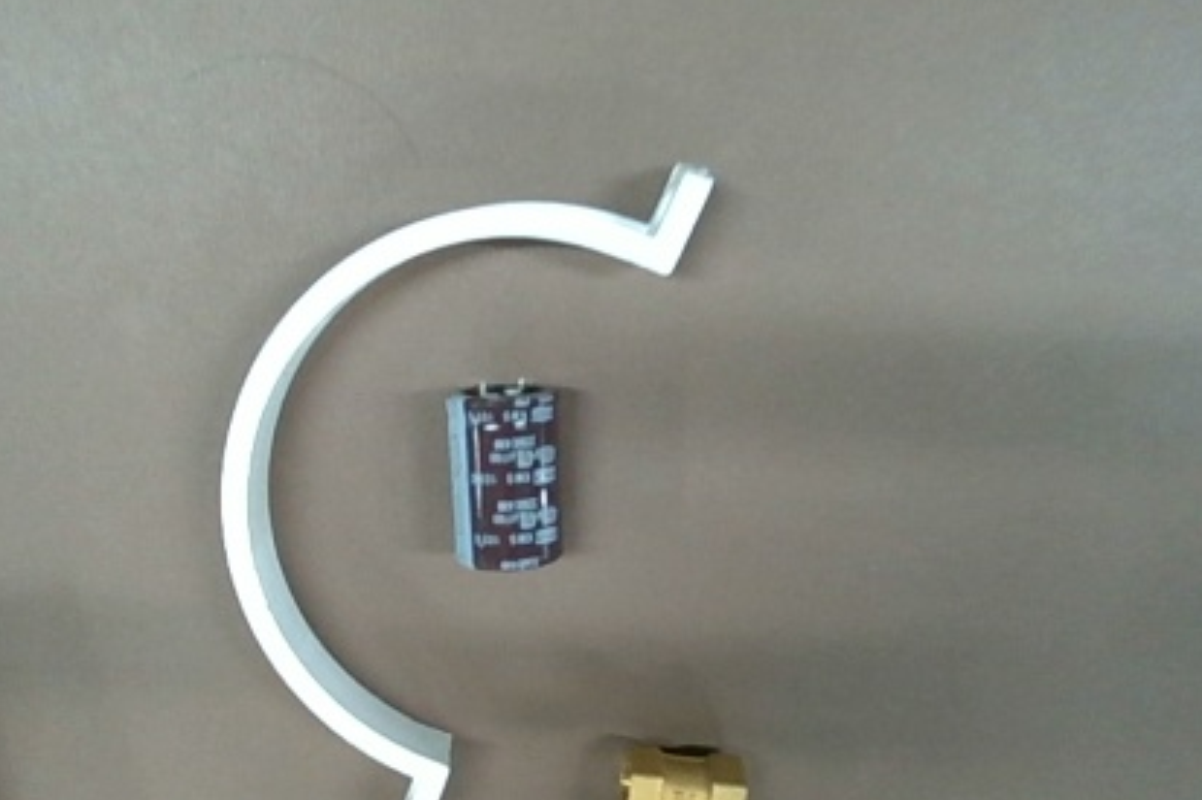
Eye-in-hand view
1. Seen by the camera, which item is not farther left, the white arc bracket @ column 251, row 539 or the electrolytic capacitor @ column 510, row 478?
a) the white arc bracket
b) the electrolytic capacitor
b) the electrolytic capacitor
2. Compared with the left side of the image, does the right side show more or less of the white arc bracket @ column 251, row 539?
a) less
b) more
a) less
